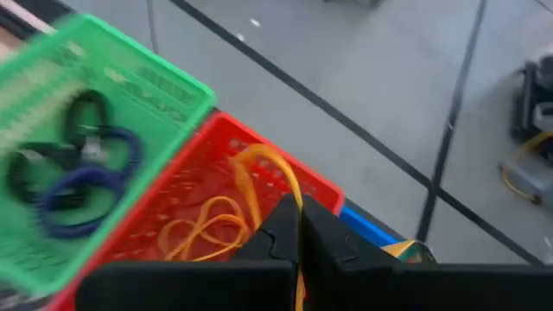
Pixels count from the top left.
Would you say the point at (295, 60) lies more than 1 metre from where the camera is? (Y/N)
Y
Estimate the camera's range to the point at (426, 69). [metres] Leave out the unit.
2.12
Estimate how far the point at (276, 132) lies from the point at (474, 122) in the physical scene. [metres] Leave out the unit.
1.62
